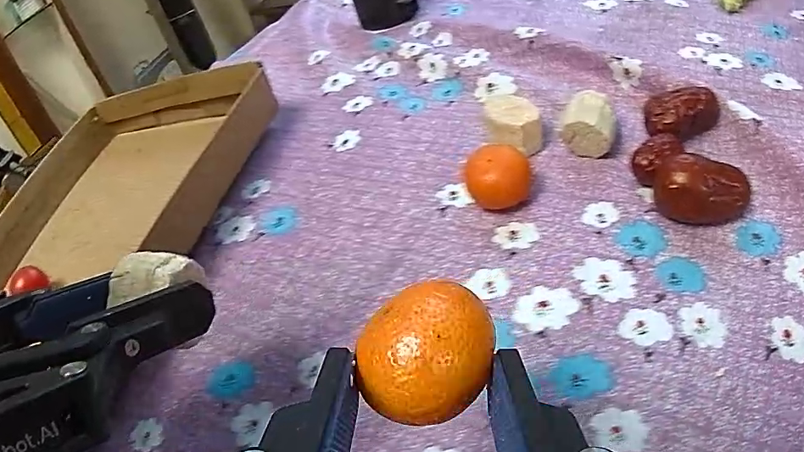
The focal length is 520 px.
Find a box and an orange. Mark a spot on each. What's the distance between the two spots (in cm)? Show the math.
Box: pixel (139, 175), depth ≈ 35.7 cm
Orange: pixel (427, 347), depth ≈ 11.0 cm
Difference across the image ≈ 22.5 cm
Depth difference = 35.7 − 11.0 = 24.7 cm
Total distance = √(difference across the image² + depth difference²) = √(22.5² + 24.7²) = 33.4 cm
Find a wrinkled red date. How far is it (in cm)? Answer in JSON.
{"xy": [681, 113], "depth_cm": 23.8}
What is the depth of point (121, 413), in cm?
22.1
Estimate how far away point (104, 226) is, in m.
0.320
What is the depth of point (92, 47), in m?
1.724
